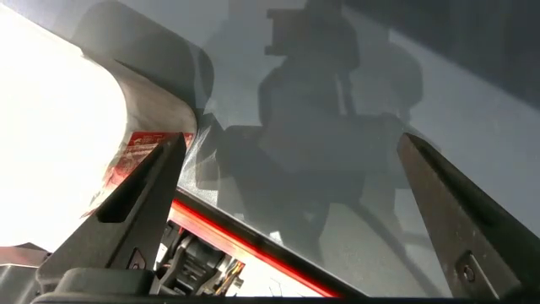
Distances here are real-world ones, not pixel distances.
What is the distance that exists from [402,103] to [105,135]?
143 mm

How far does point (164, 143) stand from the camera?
0.11m

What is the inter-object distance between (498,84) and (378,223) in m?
0.10

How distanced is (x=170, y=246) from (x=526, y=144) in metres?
0.93

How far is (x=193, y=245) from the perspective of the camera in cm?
89.6

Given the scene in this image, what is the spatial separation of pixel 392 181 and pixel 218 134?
10.1 centimetres

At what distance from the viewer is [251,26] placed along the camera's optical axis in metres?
0.16

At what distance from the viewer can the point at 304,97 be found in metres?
0.16

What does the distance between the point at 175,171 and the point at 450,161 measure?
0.14 m

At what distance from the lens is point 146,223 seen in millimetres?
87

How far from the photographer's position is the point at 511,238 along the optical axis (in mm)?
70

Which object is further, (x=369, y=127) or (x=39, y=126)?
(x=369, y=127)

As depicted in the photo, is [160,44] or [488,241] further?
[160,44]

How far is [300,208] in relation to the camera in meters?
0.16

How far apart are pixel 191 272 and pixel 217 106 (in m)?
0.86

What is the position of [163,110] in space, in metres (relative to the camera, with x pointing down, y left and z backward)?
(-0.018, 0.045, -0.119)

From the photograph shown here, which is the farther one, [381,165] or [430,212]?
[381,165]

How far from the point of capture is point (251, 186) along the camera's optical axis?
16.0 centimetres

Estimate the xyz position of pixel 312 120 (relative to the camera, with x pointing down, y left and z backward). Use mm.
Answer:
(-18, -25, -157)

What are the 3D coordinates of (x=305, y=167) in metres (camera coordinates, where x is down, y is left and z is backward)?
(0.009, -0.021, -0.158)

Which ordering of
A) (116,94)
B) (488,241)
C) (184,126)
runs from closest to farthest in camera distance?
(488,241) < (116,94) < (184,126)

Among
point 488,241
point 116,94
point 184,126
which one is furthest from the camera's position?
point 184,126

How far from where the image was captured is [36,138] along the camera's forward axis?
9.3 centimetres
